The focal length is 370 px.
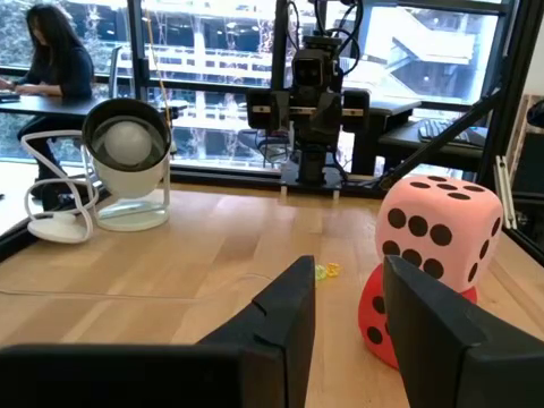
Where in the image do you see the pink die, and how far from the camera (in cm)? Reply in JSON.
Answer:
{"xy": [440, 227], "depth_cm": 26.4}

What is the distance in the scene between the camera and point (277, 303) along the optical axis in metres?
0.074

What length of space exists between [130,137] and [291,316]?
0.519m

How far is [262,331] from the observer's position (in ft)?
0.207

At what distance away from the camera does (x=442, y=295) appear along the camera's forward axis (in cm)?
7.5

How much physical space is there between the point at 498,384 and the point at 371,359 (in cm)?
28.3

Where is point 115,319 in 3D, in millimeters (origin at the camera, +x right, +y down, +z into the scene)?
(-143, 106, 352)

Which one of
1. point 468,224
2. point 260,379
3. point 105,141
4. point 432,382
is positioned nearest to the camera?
point 260,379

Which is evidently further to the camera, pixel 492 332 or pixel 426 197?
pixel 426 197

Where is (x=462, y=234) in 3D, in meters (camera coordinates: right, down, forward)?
(0.140, 0.022, 0.255)

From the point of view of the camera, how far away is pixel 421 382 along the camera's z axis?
75 millimetres

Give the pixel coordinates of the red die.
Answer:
[377,320]

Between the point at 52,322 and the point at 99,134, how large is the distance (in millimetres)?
275

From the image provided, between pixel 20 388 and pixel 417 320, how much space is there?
0.068 meters

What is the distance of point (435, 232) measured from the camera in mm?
267

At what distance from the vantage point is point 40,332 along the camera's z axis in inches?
13.34

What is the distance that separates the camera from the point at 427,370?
0.071 m

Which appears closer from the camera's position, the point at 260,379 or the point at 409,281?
the point at 260,379

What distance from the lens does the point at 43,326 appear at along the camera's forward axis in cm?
34.4
